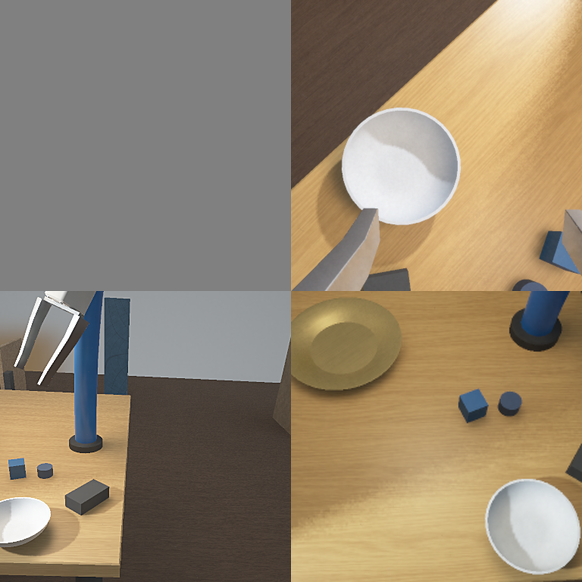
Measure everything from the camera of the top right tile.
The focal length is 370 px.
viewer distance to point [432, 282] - 15.2 in
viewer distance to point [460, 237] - 15.7 in
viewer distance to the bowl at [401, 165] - 15.9 in
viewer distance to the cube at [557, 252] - 14.9 in
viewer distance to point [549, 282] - 15.9 in
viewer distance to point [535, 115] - 17.4 in
